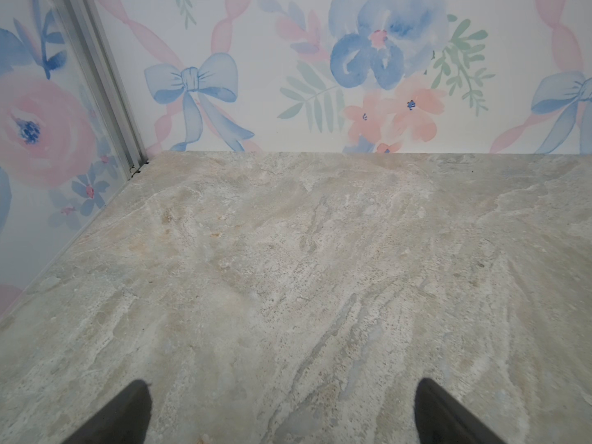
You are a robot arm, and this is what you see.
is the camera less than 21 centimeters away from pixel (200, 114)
No.

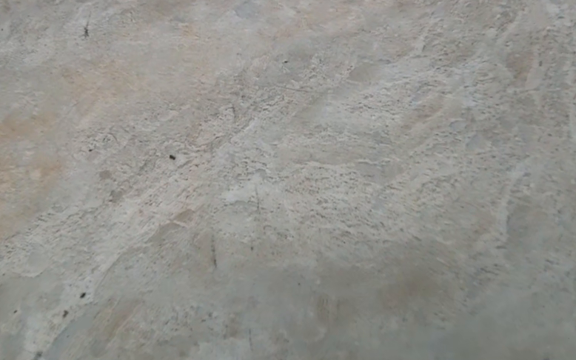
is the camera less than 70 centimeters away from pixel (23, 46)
Yes.

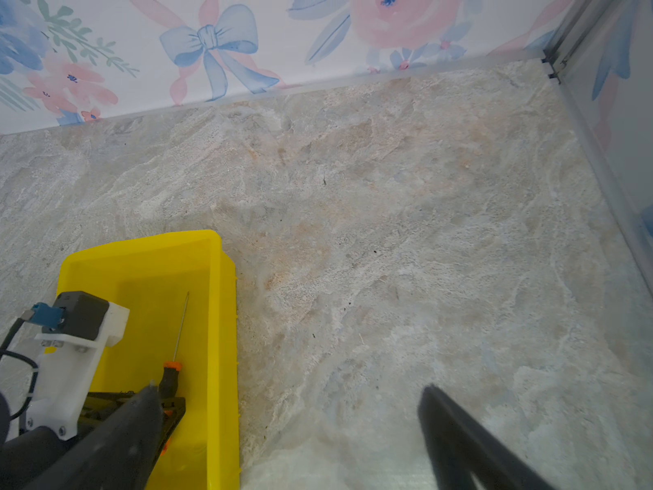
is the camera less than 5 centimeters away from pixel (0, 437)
No.

